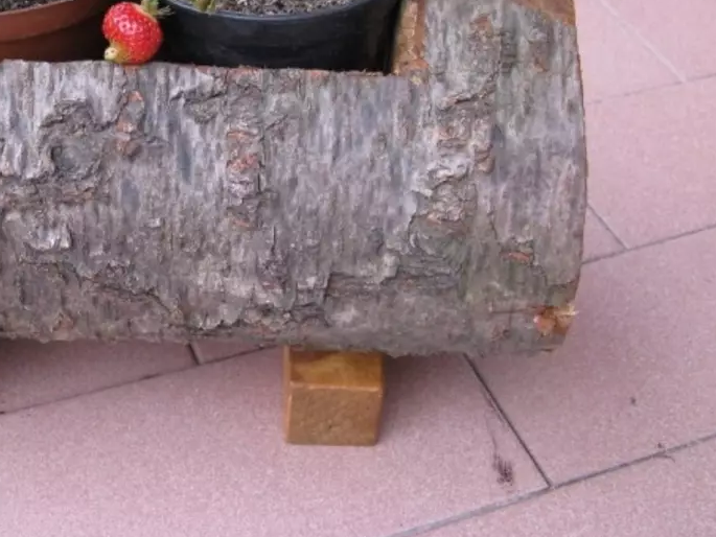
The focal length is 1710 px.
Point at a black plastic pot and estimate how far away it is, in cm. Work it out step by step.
Pixel: (290, 30)
Opposite edges: (167, 38), (395, 18)
Span in the image = sqrt((395 - 167)^2 + (38 - 18)^2) = 229 px
Real span: about 12.1 cm
Depth = focal length * real span / span in the image = 1710 * 12.1 / 229 = 90.4 cm
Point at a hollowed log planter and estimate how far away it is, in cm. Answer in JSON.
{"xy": [100, 180], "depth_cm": 86.2}
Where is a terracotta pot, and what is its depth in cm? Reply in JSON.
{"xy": [7, 30], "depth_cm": 91.0}
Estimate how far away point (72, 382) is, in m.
1.030
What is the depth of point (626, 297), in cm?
106.7
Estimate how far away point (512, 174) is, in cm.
84.7
